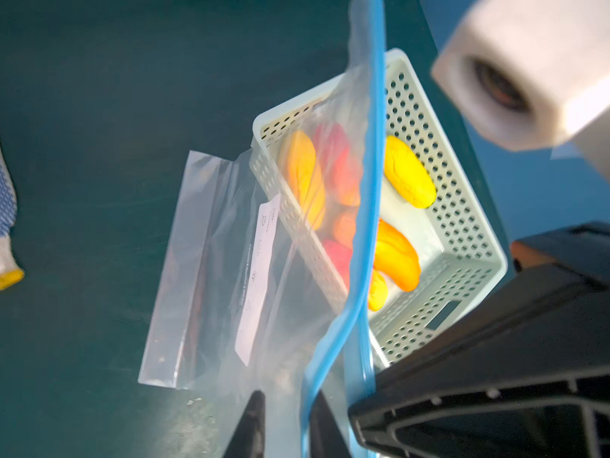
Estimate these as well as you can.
Q1. Say whether the spot at <459, 265> is located less than 20 in from the camera that shot this.
A1. Yep.

Q2. The spot at <120, 123> vs the spot at <269, 73>: is the first one nearer the camera?
A2. Yep.

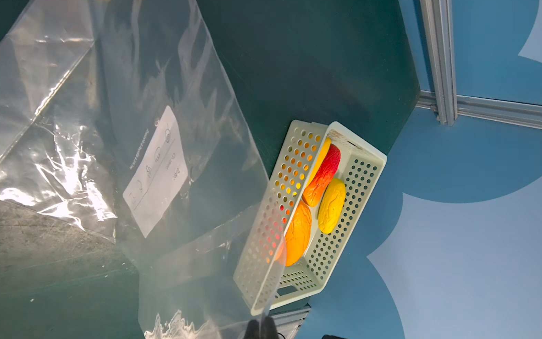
Q3. Say whether the spot at <483, 135> is located less than 11 in from the camera that shot this.
A3. Nope.

Q4. The spot at <516, 23> vs the spot at <383, 251>: is the first one nearer the camera?
A4. Yep.

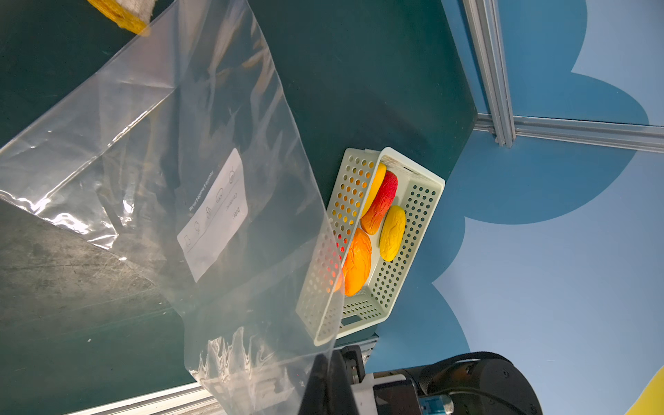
Q5. Say whether the spot at <435, 129> is located less than 29 in from the camera that shot this.
A5. Yep.

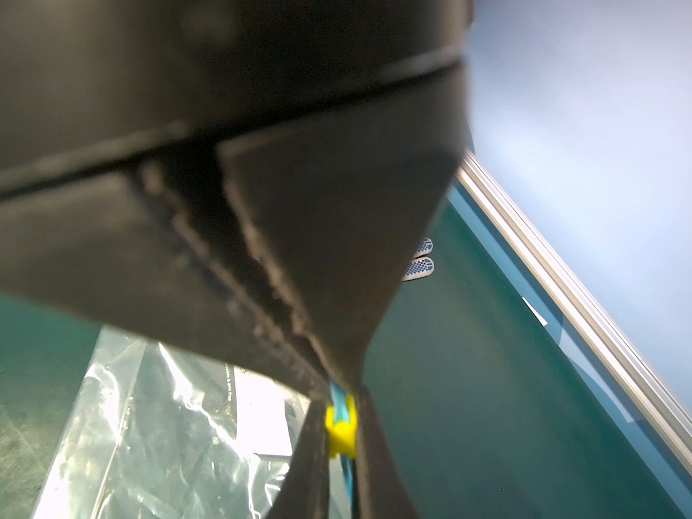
Q6. Say whether the spot at <651, 463> is located less than 7 in from the camera that shot this.
A6. Nope.

